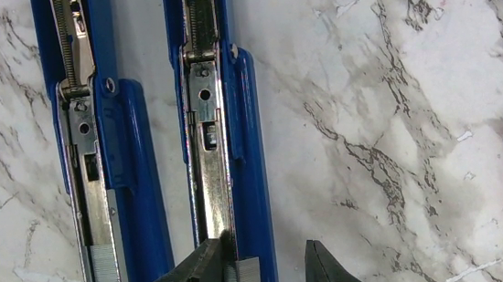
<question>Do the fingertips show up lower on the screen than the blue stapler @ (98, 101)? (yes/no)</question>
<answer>Yes.</answer>
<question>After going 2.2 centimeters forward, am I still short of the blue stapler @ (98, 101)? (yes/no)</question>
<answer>Yes.</answer>
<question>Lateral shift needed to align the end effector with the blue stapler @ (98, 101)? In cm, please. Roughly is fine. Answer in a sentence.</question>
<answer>With respect to the gripper tips, the lateral displacement of the blue stapler @ (98, 101) is 6 centimeters left.</answer>
